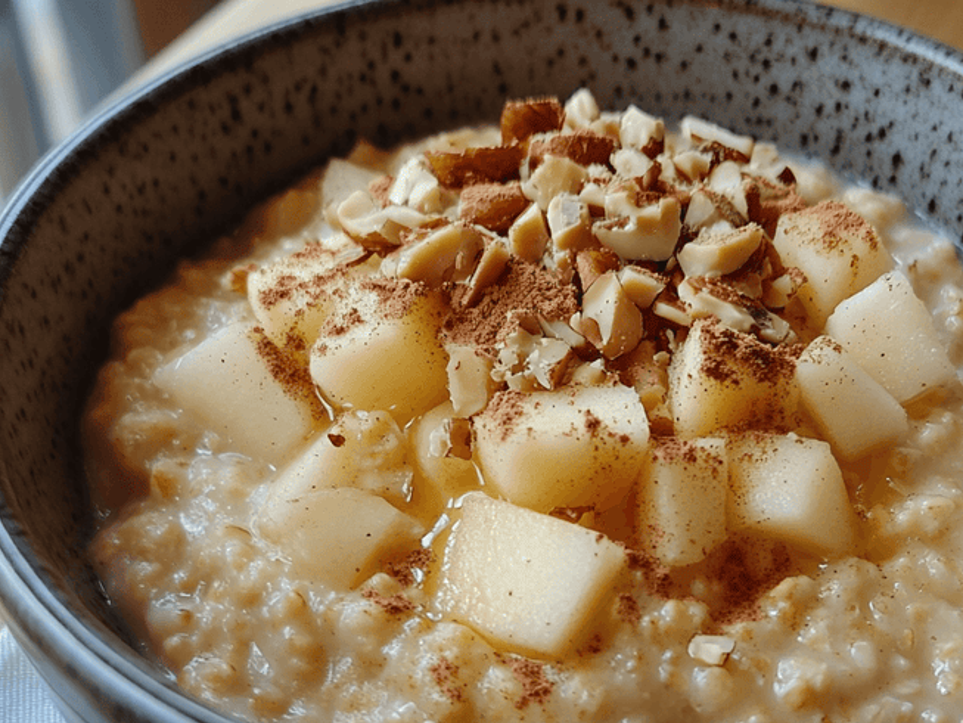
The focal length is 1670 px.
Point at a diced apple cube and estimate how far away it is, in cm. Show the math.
Position in the image: (525, 577)
Endpoints: (446, 554), (605, 599)
Span in the image = √((605 − 446)² + (599 − 554)²) = 165 px
True span ≈ 1.9 cm
Distance = focal length × true span / span in the image = 1670 × 1.9 / 165 = 19.2 cm
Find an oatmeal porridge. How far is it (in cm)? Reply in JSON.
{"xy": [589, 465], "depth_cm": 19.7}
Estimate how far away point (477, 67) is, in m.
0.27
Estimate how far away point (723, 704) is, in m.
0.18
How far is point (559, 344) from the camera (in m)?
0.21
